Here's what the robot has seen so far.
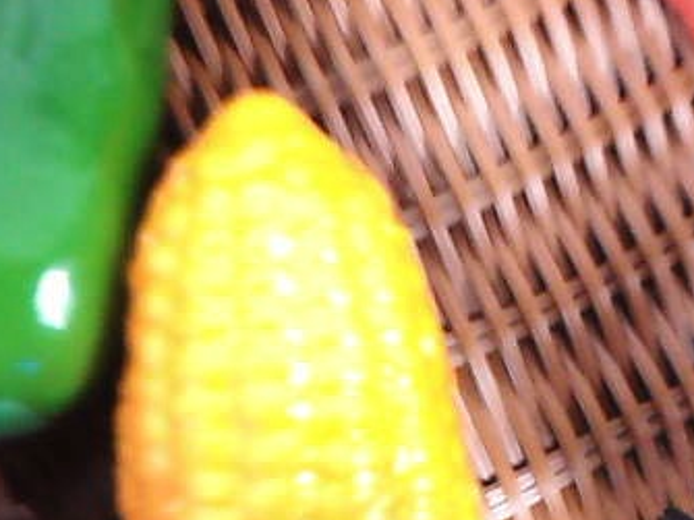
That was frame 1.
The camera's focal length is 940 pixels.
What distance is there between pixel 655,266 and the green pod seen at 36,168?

About 9.4 cm apart.

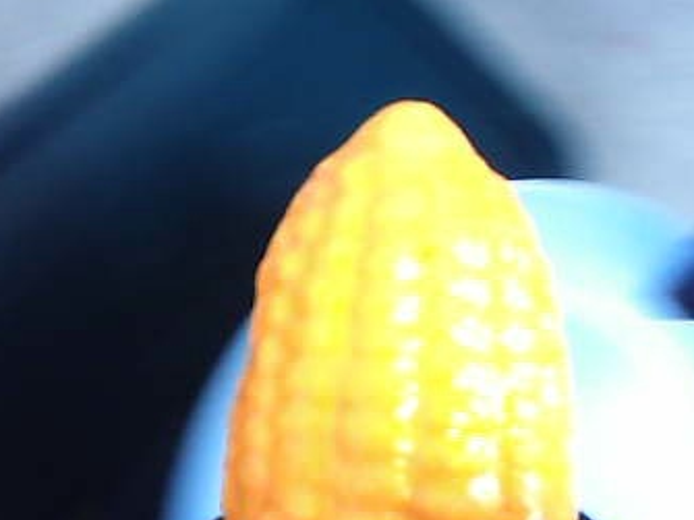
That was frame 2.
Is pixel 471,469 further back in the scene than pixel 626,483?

No

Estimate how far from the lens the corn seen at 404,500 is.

I'd say 8.5 cm.

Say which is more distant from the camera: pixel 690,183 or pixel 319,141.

The farther one is pixel 690,183.

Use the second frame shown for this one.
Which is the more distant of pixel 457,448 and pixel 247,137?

The more distant is pixel 247,137.

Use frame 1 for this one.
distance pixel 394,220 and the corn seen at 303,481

About 3.6 cm, straight-line.

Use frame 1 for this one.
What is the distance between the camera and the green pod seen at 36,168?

Roughly 12.2 cm.

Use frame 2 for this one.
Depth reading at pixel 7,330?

It's about 29.6 cm away.

